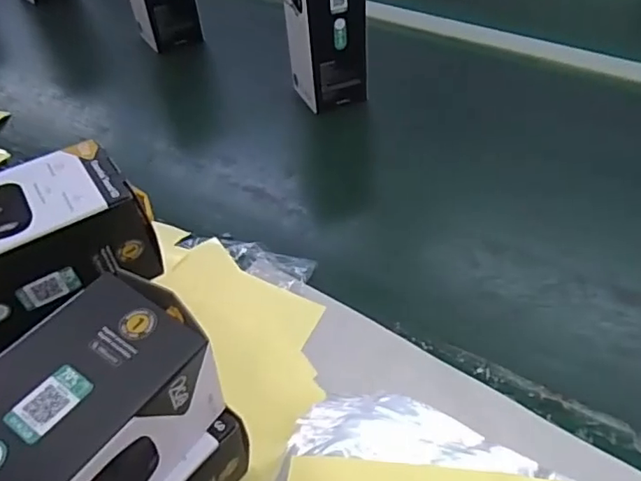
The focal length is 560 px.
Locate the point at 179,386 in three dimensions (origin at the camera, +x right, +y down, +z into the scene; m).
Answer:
(-0.067, 0.070, 0.277)

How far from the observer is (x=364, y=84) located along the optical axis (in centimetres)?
69.9

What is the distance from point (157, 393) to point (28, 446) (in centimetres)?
5.3

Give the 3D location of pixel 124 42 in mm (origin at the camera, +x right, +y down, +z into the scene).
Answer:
(-372, -376, 1079)

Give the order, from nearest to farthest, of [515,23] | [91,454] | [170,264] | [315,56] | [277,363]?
[91,454]
[277,363]
[170,264]
[315,56]
[515,23]

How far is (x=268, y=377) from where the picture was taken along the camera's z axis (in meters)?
0.428

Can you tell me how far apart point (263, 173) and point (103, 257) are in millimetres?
299

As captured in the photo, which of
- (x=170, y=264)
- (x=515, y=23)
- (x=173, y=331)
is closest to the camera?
(x=173, y=331)

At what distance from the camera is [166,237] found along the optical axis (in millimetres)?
520

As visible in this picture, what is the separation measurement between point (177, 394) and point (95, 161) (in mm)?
169

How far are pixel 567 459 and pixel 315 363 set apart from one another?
0.616 ft

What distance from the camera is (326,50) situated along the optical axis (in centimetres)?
65.2

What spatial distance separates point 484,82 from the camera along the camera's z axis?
703mm

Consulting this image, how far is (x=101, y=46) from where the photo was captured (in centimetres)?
106.5

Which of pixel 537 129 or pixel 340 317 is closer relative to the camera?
pixel 340 317

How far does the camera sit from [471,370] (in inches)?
16.75

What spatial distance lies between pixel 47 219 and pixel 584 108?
66.4cm

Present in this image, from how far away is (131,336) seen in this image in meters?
0.280

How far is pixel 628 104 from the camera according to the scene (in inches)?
28.36

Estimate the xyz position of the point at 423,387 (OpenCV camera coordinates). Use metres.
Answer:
(0.077, 0.109, 0.415)

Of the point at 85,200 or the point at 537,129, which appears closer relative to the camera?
the point at 85,200

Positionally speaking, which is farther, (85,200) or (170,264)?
(170,264)

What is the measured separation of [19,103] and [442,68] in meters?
0.554
